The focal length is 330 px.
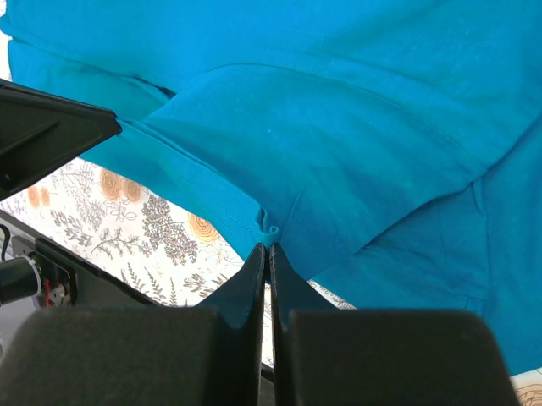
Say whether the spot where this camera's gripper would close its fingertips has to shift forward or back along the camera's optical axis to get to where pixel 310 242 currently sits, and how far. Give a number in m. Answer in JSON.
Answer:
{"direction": "forward", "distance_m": 0.045}

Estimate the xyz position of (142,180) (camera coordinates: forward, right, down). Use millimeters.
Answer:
(320, -124, -25)

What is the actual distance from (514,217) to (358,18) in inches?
5.18

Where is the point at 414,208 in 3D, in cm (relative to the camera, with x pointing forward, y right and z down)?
(17.9, 7.7, 0.1)

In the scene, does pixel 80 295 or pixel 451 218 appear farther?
pixel 80 295

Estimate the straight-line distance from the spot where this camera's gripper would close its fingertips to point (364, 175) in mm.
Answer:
80

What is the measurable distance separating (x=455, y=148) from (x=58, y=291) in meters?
0.536

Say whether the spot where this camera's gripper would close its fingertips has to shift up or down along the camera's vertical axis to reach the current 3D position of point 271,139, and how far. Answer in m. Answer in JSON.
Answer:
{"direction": "up", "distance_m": 0.063}

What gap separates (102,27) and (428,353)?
38.1cm

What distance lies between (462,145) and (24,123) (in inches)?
9.84

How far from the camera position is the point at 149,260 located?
1.148 feet

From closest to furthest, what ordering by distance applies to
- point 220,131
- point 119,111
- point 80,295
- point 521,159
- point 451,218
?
point 521,159 → point 451,218 → point 220,131 → point 119,111 → point 80,295

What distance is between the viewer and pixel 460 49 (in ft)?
0.531

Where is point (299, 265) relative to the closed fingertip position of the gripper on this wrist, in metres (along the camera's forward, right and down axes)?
(0.039, 0.017, 0.014)

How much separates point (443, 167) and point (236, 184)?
4.64 inches

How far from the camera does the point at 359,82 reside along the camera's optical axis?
18.9cm

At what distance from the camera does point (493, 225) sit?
169 millimetres

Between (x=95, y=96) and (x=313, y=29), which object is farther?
(x=95, y=96)

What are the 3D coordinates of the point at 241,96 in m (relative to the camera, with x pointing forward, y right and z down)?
(0.220, -0.020, -0.073)

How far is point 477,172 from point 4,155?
10.58 inches

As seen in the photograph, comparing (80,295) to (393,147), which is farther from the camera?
(80,295)

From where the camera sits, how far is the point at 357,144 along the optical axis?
0.192 metres

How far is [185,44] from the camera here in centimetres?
26.8

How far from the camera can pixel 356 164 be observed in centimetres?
19.4

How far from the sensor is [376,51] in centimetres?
18.2

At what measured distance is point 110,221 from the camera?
38.2 cm

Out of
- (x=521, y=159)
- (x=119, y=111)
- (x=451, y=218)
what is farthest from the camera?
(x=119, y=111)
